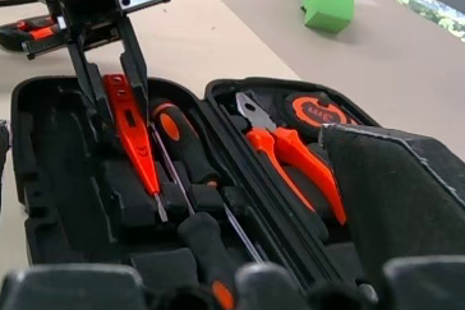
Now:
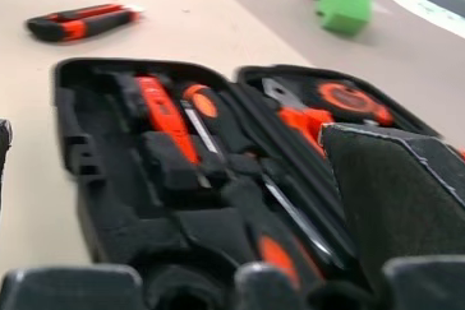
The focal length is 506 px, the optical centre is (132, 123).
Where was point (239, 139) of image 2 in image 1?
[202, 166]
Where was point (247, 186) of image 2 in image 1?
[204, 222]
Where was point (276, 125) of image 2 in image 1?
[242, 149]
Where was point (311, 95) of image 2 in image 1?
[282, 110]
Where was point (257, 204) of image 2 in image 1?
[212, 243]
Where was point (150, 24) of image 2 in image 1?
hidden
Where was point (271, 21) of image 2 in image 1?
[252, 18]
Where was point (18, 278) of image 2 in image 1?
on the gripper
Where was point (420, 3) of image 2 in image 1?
out of view
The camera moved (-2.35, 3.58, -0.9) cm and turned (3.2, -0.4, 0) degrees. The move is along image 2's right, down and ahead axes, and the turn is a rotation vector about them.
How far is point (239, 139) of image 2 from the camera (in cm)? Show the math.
In image 1: (202, 166)
Lens distortion: small
With the camera's turn undone = (202, 166) rotated by (-3.2, 0.4, 0) degrees = (206, 195)
Shift in y = 195 - 139 = 56 px
Pixels from centre = 195 - 123 = 72 px
Depth = (focal length * move down - pixels from centre * move ahead) / shift = (506 * 3.58 - 72 * (-0.9)) / 56 = (1811.48 - (-64.8)) / 56 = 1876.28 / 56 = 33.5 cm
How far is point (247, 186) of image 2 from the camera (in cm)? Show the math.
In image 1: (204, 222)
Lens distortion: small
With the camera's turn undone = (204, 222) rotated by (-3.2, 0.4, 0) degrees = (209, 252)
Shift in y = 252 - 186 = 66 px
Pixels from centre = 252 - 123 = 129 px
Depth = (focal length * move down - pixels from centre * move ahead) / shift = (506 * 3.58 - 129 * (-0.9)) / 66 = (1811.48 - (-116.1)) / 66 = 1927.58 / 66 = 29.2 cm
